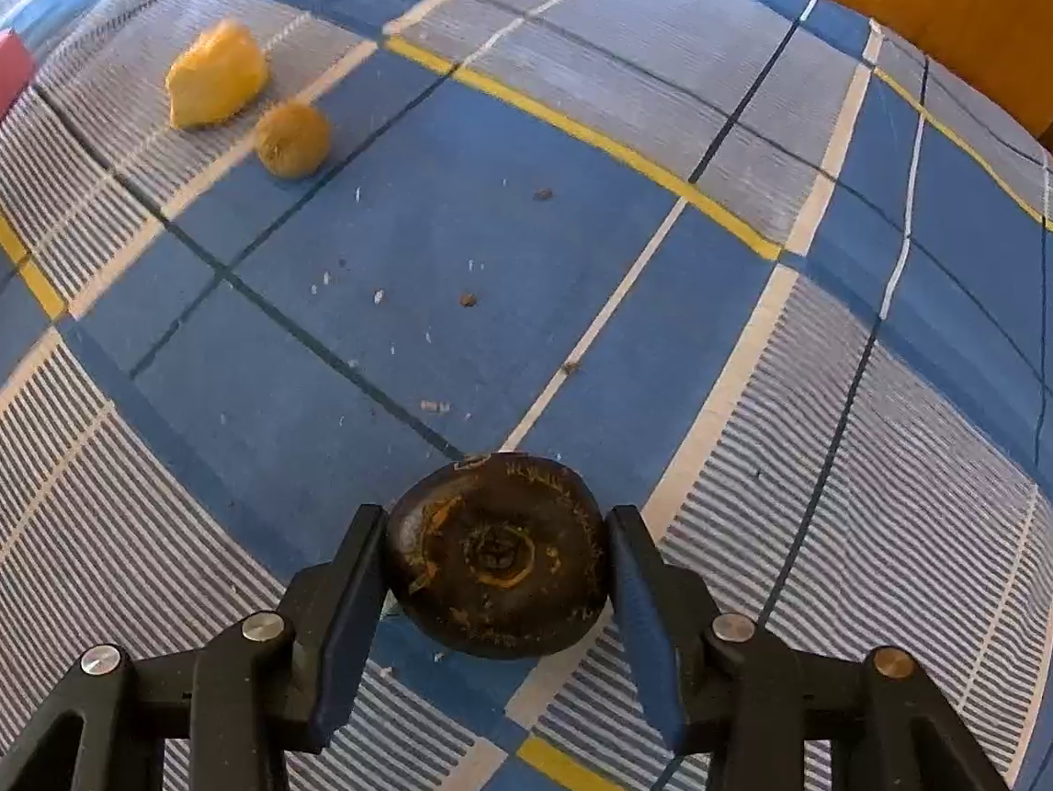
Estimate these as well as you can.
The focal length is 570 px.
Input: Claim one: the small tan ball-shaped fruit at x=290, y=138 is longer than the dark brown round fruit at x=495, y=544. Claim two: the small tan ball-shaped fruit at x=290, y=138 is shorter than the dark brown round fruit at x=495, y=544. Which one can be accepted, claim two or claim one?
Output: Claim two.
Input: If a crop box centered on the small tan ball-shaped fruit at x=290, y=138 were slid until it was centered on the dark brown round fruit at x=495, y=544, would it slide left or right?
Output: Right.
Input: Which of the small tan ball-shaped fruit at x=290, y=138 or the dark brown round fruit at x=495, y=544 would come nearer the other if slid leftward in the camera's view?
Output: The dark brown round fruit.
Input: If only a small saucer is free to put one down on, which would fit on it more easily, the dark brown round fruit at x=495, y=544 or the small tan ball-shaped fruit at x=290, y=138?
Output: The small tan ball-shaped fruit.
